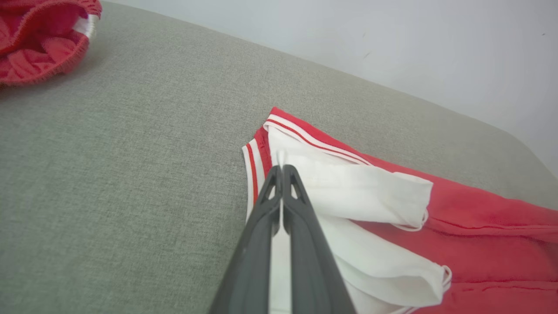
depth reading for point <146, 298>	118 millimetres
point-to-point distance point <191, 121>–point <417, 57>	591 millimetres
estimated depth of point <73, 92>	177 millimetres
